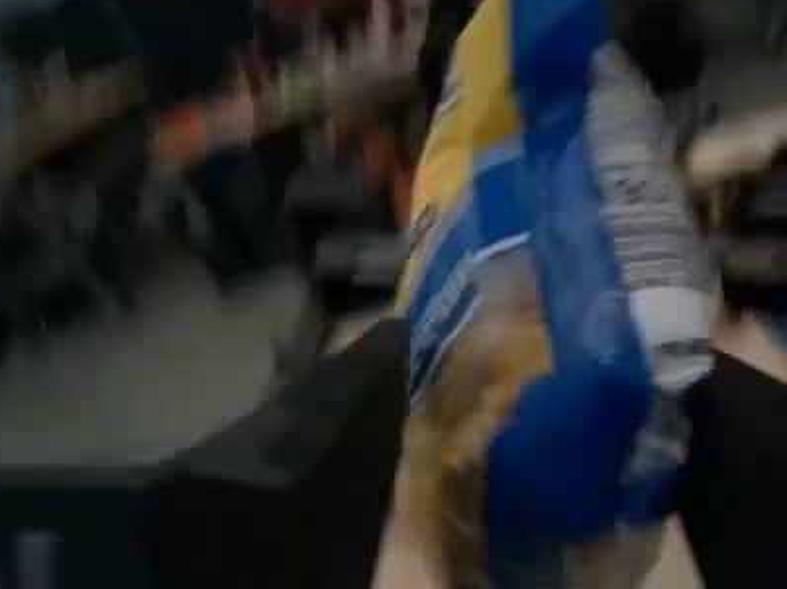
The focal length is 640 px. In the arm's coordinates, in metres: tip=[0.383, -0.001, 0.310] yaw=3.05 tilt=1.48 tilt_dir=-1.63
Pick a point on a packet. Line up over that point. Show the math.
Packet: at (558, 291)
Spot straight below the gripper: (536, 353)
Gap right in the picture ≈ 0.009 m
Gap up in the picture ≈ -0.017 m, ignoring height (the point only appears above the landing spot because of the viewpoint)
Picture right, in the arm's axes = (cos(yaw), sin(yaw)) = (cos(3.05), sin(3.05)) = (-0.996, 0.091)
Picture up, in the arm's axes = (-sin(yaw), cos(yaw)) = (-0.091, -0.996)
Move = gap right * picture right + gap up * picture up = 0.009 * (-0.996, 0.091) + (-0.017) * (-0.091, -0.996) = (-0.007, 0.018) m
Goal = tip + move = (0.383, -0.001) + (-0.007, 0.018) = (0.376, 0.017) m
Length of the move = sqrt((-0.007)^2 + 0.018^2) = 0.019 m
Lined up before moving (within 0.02 m)? 0.019 < 0.02, so yes
